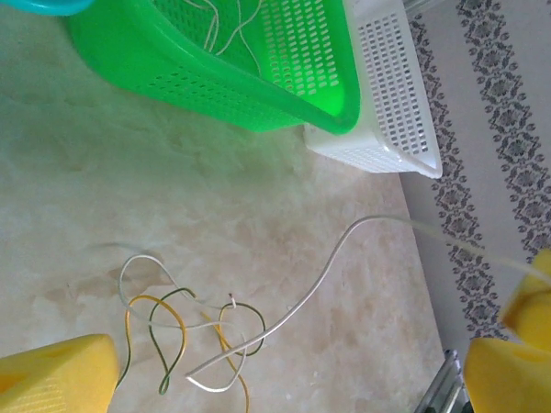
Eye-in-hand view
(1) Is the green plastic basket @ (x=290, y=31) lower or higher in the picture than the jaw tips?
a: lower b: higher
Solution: b
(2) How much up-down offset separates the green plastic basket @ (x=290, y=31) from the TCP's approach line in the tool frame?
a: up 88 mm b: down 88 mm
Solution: a
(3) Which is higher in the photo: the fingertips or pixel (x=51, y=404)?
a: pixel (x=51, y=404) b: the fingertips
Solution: b
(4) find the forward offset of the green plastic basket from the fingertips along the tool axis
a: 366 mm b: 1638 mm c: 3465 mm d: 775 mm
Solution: a
